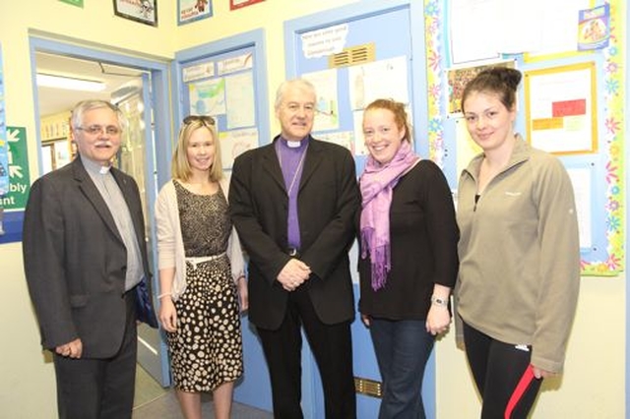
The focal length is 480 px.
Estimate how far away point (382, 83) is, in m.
2.19
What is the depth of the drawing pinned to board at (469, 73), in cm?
197.3
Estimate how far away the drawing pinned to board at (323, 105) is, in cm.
235.7
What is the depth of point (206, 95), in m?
2.81
